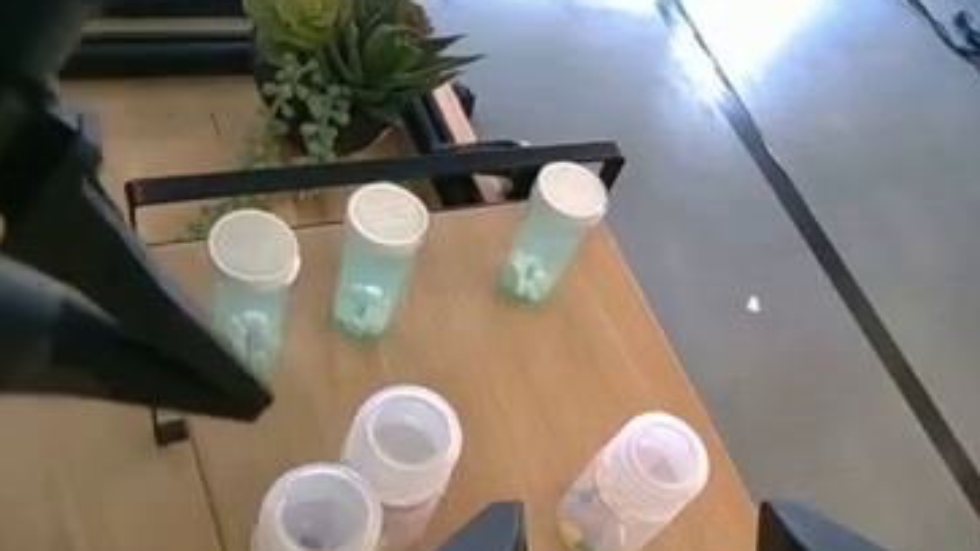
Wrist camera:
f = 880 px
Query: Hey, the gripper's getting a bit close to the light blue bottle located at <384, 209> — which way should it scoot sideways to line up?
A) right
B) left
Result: B
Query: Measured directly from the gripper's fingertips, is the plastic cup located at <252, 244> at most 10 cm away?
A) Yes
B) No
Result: B
